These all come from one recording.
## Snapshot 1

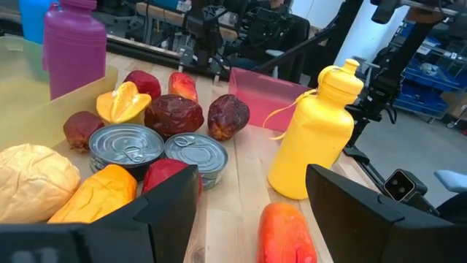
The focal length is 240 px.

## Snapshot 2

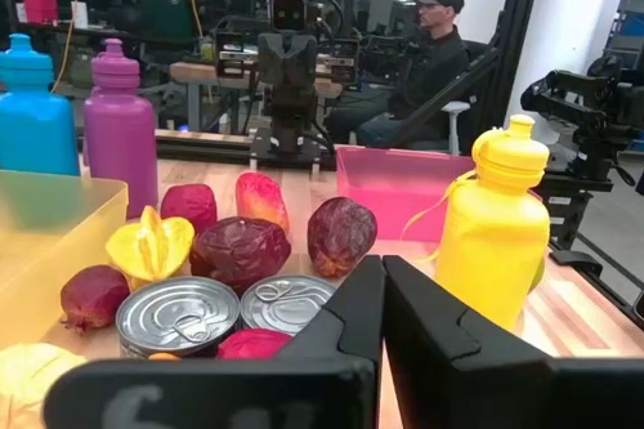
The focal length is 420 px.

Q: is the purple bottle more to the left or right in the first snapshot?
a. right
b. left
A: b
